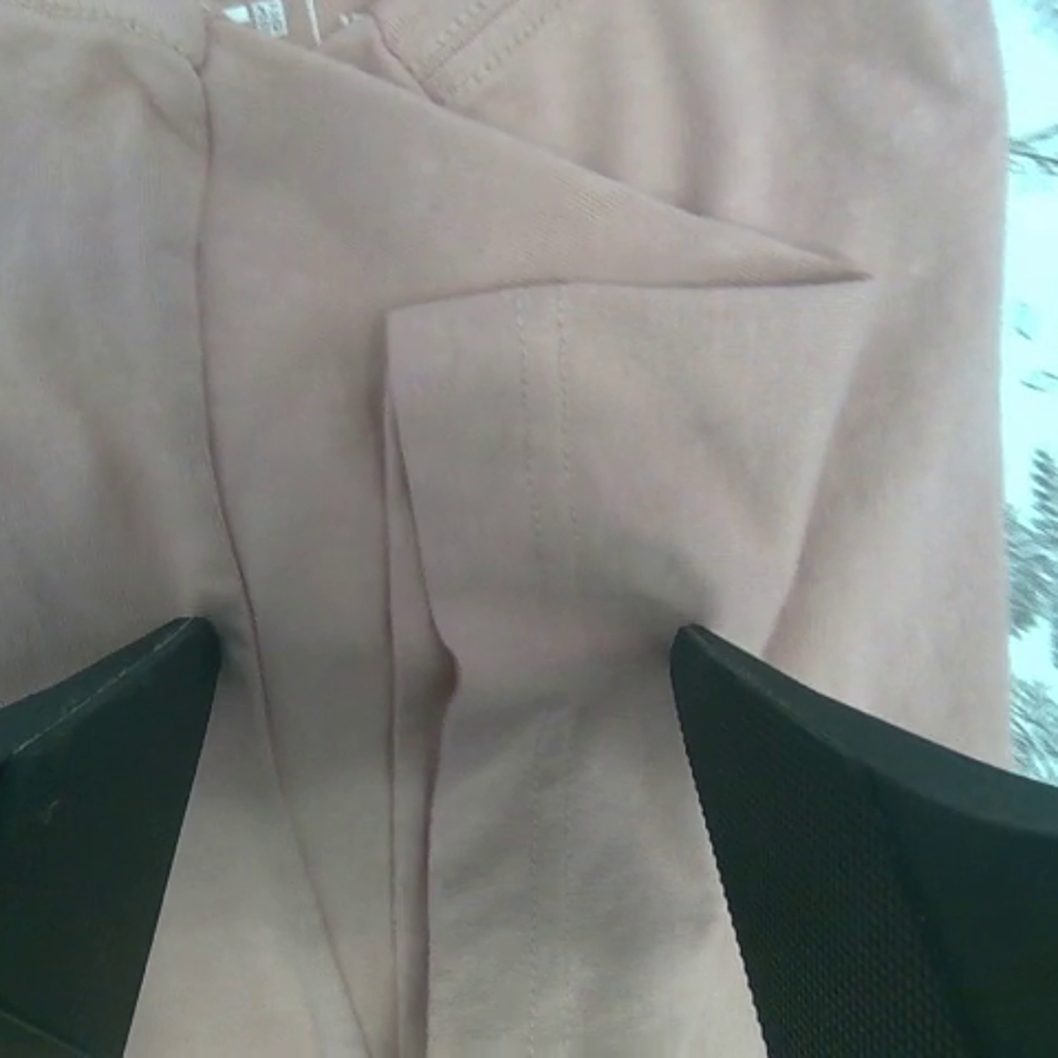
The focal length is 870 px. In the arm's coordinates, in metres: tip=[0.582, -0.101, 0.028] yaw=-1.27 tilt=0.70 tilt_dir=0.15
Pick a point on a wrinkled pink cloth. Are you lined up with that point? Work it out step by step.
Wrinkled pink cloth: at (466, 347)
Where the gripper would land if it went straight down: (434, 633)
Error right in the image ~ 0.006 m
Error up in the image ~ 0.050 m
Image right, in the arm's axes = (cos(yaw), sin(yaw)) = (cos(-1.27), sin(-1.27)) = (0.296, -0.955)
Image up, in the arm's axes = (-sin(yaw), cos(yaw)) = (0.955, 0.296)
Move = error right * image right + error up * image up = 0.006 * (0.296, -0.955) + 0.050 * (0.955, 0.296) = (0.050, 0.009) m
Goal = tip + move = (0.582, -0.101) + (0.050, 0.009) = (0.632, -0.092) m
Distance to move = sqrt(0.050**2 + 0.009**2) = 0.051 m
Lined up (within 0.02 m)? 0.051 >= 0.02, so no
